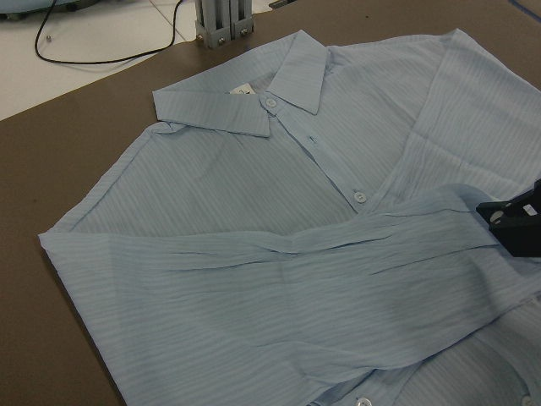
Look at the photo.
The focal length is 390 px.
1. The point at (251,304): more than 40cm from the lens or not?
no
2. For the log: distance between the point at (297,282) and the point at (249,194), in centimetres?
9.9
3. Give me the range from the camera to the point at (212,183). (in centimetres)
38.9
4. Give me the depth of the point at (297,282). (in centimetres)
34.0
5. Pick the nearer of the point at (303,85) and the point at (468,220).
point at (468,220)
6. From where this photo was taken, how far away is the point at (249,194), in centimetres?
38.5
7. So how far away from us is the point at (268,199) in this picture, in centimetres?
38.3
